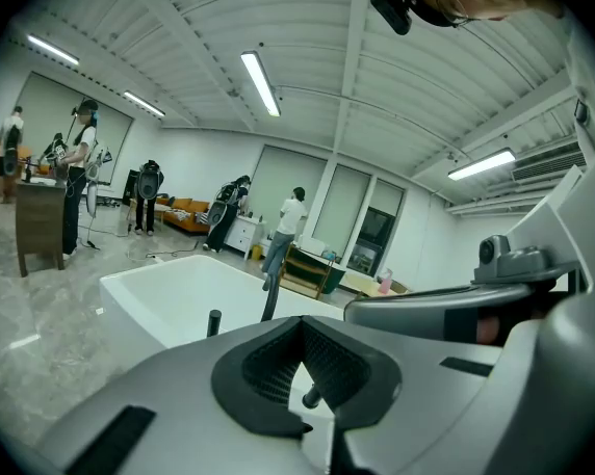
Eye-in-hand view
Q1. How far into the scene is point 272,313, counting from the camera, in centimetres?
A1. 32.4

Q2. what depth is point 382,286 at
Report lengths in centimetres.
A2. 115.2

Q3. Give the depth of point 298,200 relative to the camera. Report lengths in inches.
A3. 90.0

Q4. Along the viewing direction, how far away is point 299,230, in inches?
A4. 128.0

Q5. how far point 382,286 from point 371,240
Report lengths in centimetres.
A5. 226.9

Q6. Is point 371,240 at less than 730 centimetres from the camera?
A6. Yes

